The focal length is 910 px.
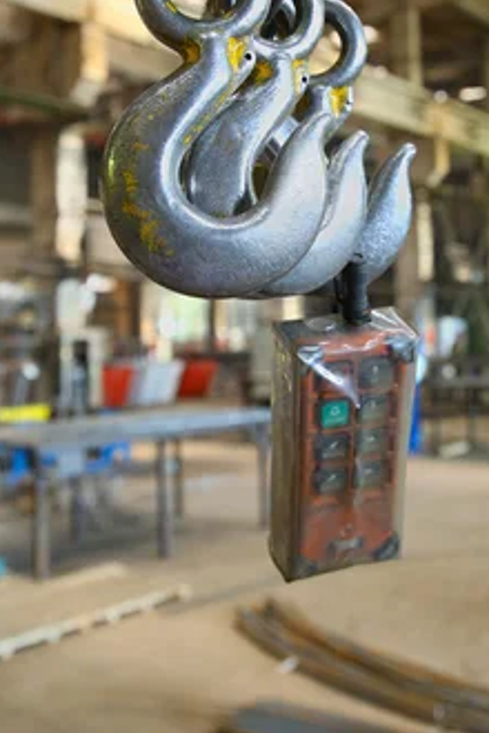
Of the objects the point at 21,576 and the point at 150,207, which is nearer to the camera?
the point at 150,207

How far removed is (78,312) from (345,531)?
27.0 ft

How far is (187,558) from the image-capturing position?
23.5 ft

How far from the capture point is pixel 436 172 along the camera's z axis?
14065 millimetres

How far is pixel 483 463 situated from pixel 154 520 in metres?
4.88

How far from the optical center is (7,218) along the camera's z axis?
18.3 metres

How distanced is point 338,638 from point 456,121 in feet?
37.6

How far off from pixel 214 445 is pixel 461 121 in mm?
6672

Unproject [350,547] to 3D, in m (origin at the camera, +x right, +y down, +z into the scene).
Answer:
(0.11, 0.19, 0.97)

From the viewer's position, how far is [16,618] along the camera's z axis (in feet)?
17.9

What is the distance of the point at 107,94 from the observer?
1208 cm

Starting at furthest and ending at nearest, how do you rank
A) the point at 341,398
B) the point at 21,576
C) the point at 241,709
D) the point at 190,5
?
1. the point at 190,5
2. the point at 21,576
3. the point at 241,709
4. the point at 341,398

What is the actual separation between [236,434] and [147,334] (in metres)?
3.99

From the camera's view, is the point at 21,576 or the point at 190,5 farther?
the point at 190,5

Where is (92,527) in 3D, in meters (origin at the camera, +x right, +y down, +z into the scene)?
(-1.36, 1.43, 8.44)

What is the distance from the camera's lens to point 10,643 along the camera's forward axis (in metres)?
5.13

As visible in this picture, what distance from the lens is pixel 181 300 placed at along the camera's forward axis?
20.5m

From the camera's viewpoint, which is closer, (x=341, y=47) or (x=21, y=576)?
(x=341, y=47)

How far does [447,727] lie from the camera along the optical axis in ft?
13.3

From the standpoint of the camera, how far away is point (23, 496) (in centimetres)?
989

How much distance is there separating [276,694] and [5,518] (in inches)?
204

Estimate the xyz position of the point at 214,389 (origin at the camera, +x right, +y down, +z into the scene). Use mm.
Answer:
(-506, 379, 15740)

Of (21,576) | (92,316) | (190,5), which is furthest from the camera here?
(92,316)
